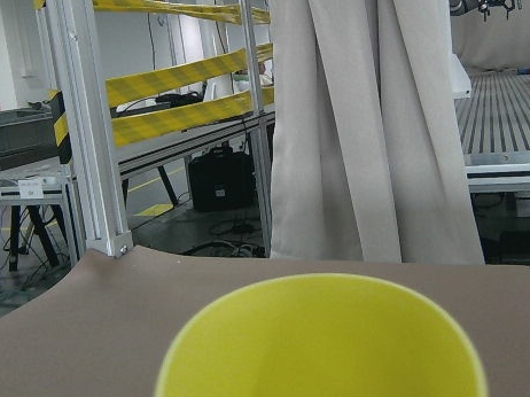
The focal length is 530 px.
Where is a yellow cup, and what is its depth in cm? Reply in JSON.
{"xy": [406, 339], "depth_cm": 13.9}
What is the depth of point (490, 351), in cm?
30.5
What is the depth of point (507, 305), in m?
0.354
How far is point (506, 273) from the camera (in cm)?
40.2
